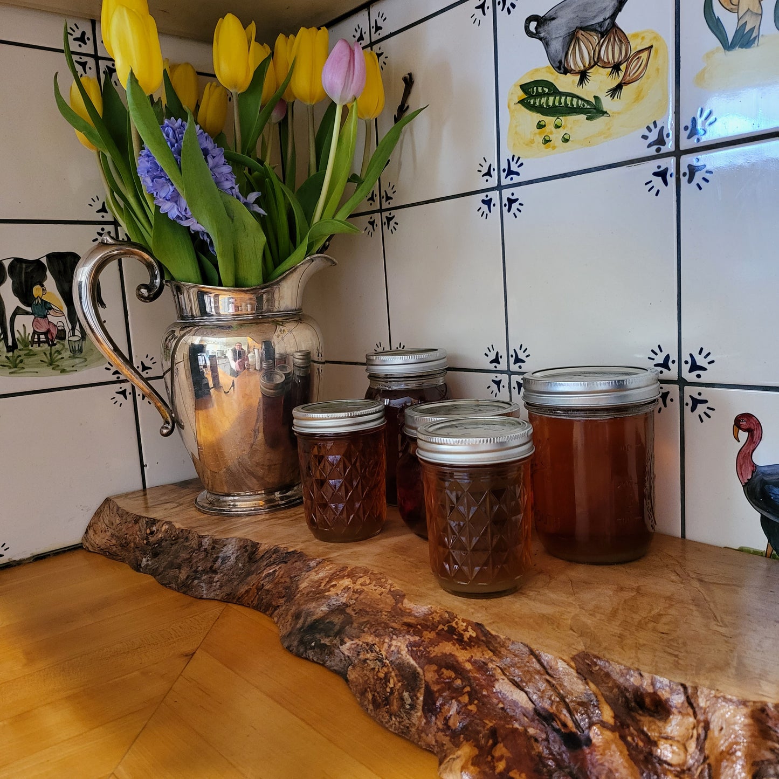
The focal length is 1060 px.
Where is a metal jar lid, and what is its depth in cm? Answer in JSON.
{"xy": [591, 385], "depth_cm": 68.0}
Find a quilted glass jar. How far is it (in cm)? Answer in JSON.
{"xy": [342, 468], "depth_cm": 75.8}
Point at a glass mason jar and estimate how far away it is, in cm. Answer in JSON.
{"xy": [593, 461], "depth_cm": 69.5}
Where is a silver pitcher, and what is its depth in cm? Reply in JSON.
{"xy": [225, 376], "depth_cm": 81.8}
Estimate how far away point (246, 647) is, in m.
0.701
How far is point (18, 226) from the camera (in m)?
0.857
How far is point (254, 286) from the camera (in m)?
0.825
